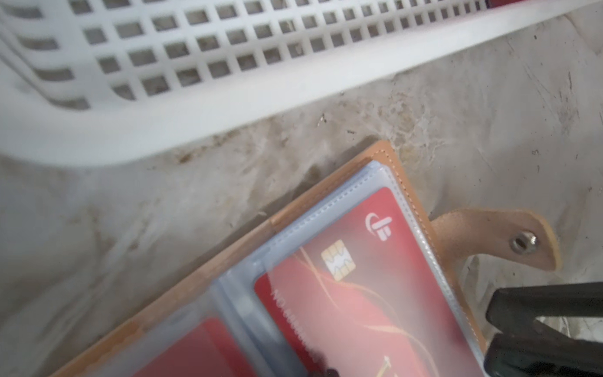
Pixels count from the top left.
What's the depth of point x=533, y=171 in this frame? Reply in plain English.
Point x=533, y=171 sits 16.6 cm from the camera.
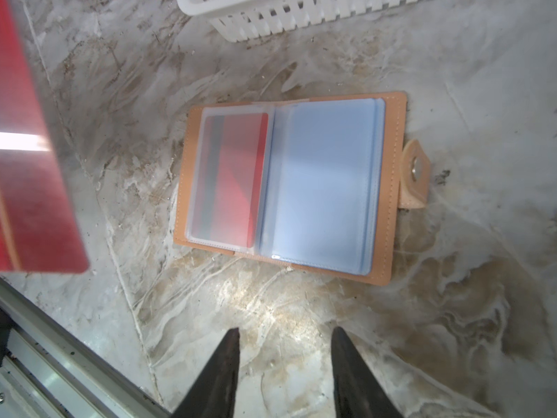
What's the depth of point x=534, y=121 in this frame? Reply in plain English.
Point x=534, y=121 sits 11.3 cm from the camera.
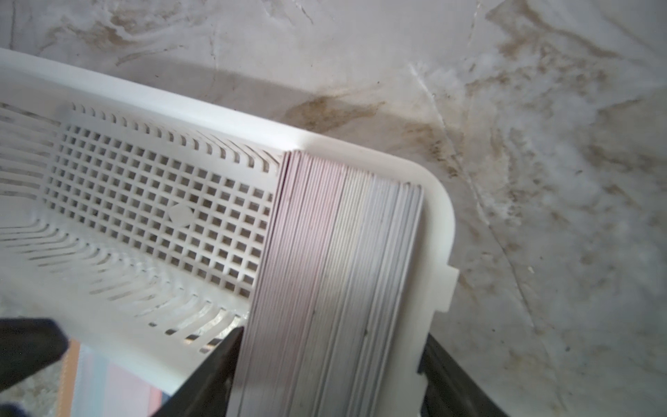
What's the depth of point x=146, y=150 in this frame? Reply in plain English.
Point x=146, y=150 sits 14.8 cm from the camera.
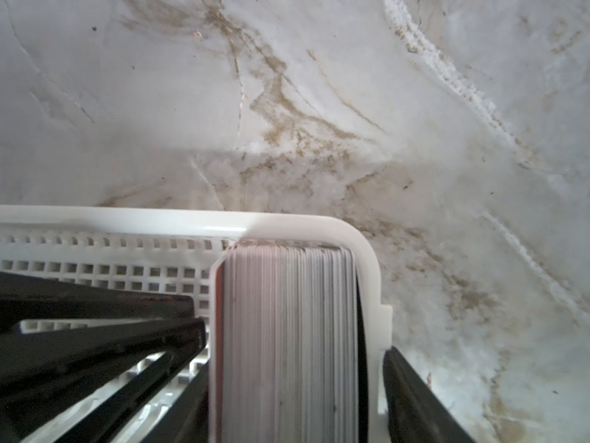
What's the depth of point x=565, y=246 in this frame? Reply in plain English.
Point x=565, y=246 sits 11.6 cm from the camera.
